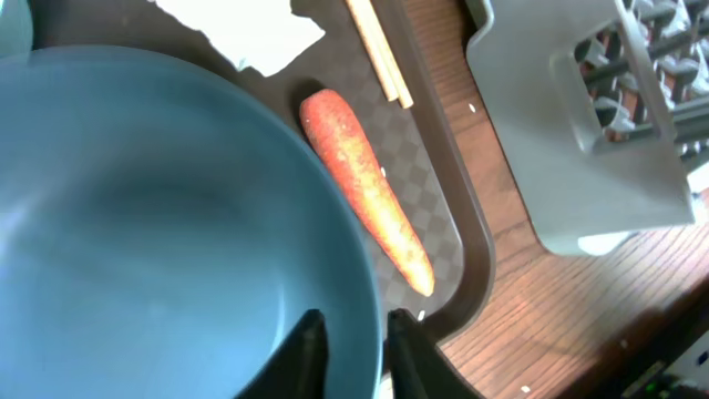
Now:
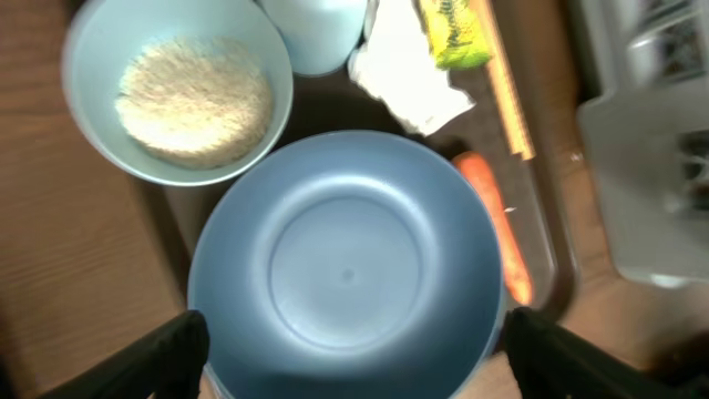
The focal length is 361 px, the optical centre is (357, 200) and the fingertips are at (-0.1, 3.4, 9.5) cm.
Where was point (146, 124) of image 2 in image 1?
out of view
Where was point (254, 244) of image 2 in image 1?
out of view
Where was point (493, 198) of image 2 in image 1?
[361, 146]
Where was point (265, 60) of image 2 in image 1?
out of view
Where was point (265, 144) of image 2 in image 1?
out of view
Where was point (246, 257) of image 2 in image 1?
out of view
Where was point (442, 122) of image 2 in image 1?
[287, 59]
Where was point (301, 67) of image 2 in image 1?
out of view
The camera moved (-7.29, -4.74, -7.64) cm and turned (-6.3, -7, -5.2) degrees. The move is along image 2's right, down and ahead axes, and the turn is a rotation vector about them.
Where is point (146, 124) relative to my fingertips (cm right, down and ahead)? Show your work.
In image 1: out of view, so can't triangulate
Depth by eye ~ 22.5 cm
Right of the camera ~ -13.3 cm
Down from the camera ~ -4.7 cm
Offset = (right, down, depth) - fingertips = (-13.3, -4.7, 22.5) - (-0.1, 3.4, 9.5) = (-13.2, -8.1, 13.0) cm
Between the fingers? no
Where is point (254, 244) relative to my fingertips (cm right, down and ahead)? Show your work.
In image 1: out of view, so can't triangulate
Depth by eye ~ 24.6 cm
Right of the camera = (x - centre x) * depth / focal length = (254 - 357) * 24.6 / 361 = -7.0 cm
Down from the camera = (y - centre y) * depth / focal length = (244 - 200) * 24.6 / 361 = 3.0 cm
Offset = (right, down, depth) - fingertips = (-7.0, 3.0, 24.6) - (-0.1, 3.4, 9.5) = (-6.9, -0.4, 15.1) cm
Between the fingers? no
